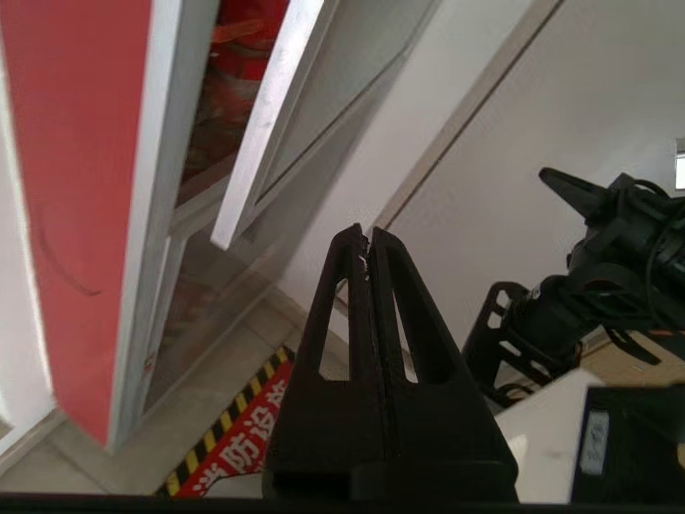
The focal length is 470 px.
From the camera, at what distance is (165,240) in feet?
1.658

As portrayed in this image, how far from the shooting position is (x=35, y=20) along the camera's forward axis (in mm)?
363

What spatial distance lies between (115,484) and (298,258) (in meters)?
0.779

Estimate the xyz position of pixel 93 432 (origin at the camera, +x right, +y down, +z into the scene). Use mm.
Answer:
(-557, 392, 1006)

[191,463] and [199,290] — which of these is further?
[191,463]

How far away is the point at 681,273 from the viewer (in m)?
0.457

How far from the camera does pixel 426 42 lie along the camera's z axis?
0.907 m

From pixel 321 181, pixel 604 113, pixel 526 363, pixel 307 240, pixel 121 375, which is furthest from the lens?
pixel 307 240

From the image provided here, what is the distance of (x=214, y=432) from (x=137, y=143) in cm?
110.4

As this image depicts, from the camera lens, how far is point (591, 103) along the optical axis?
852 mm

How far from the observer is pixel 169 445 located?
122.8 cm

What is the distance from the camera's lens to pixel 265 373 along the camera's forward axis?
4.812 ft

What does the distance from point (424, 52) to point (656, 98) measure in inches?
16.15

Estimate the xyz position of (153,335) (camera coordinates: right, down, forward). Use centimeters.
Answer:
(-28.8, 11.9, 69.1)

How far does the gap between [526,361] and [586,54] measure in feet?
1.844

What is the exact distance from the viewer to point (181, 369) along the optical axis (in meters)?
1.092

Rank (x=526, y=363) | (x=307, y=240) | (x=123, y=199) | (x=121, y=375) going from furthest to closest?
(x=307, y=240), (x=121, y=375), (x=526, y=363), (x=123, y=199)

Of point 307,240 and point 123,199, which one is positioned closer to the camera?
point 123,199

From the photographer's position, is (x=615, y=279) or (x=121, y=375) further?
(x=121, y=375)

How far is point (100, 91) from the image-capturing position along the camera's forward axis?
14.63 inches

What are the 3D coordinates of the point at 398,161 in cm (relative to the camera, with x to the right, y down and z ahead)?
(12.8, -22.1, 107.9)

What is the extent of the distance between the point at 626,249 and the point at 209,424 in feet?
3.838

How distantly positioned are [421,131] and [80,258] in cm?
72.1
